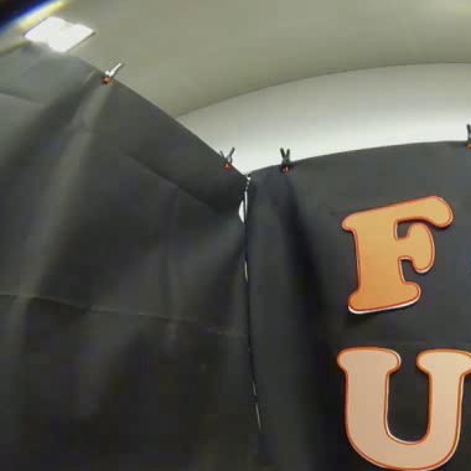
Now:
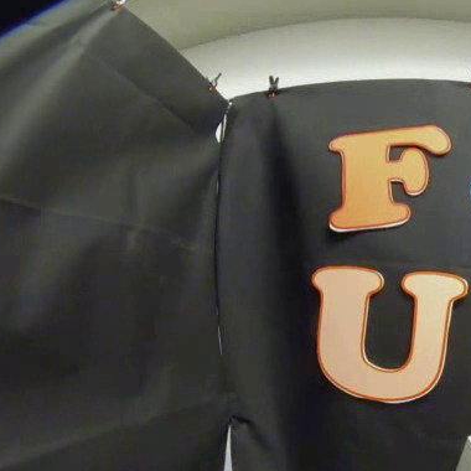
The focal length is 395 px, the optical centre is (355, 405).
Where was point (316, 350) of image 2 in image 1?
[345, 426]
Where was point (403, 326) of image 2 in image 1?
[420, 402]
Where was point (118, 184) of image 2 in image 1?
[153, 279]
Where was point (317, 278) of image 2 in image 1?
[342, 359]
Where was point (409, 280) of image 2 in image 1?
[423, 358]
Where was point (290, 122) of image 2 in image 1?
[305, 197]
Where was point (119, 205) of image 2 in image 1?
[157, 299]
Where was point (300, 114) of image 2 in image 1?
[313, 189]
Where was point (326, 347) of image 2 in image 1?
[353, 423]
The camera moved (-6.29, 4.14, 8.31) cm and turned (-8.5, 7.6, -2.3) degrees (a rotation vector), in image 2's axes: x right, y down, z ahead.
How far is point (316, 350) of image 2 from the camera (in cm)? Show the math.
In image 1: (345, 426)
Lens distortion: too large to triangulate
Estimated depth ≈ 85.9 cm
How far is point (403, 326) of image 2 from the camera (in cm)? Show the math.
In image 1: (420, 402)
Lens distortion: too large to triangulate
Estimated depth ≈ 77.3 cm
